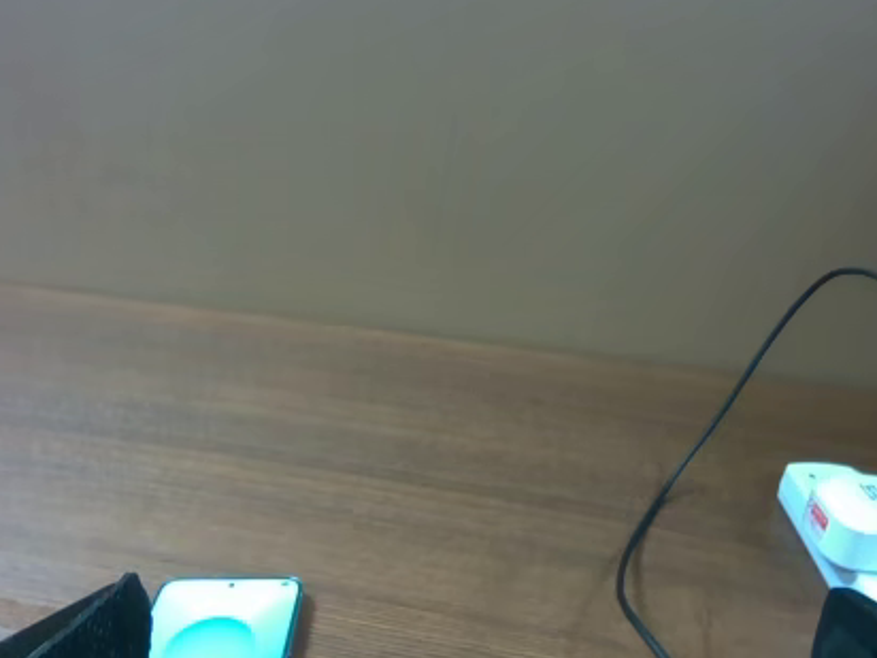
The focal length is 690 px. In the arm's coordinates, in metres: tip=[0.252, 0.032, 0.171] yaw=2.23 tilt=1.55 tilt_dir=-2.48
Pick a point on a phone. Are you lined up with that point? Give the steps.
Phone: pixel (226, 620)
Going straight down, the gripper lands: below the image
Error right in the image ≈ -0.107 m
Error up in the image ≈ 0.161 m
Image right, in the arm's axes = (cos(yaw), sin(yaw)) = (cos(2.23), sin(2.23)) = (-0.612, 0.790)
Image up, in the arm's axes = (-sin(yaw), cos(yaw)) = (-0.790, -0.612)
Move = error right × image right + error up × image up = -0.107 × (-0.612, 0.790) + 0.161 × (-0.790, -0.612) = (-0.062, -0.183) m
Target = tip + move = (0.252, 0.032) + (-0.062, -0.183) = (0.190, -0.151) m
Distance to move = √((-0.062)² + (-0.183)²) = 0.193 m
Lined up (within 0.02 m)? 0.193 ≥ 0.02, so no
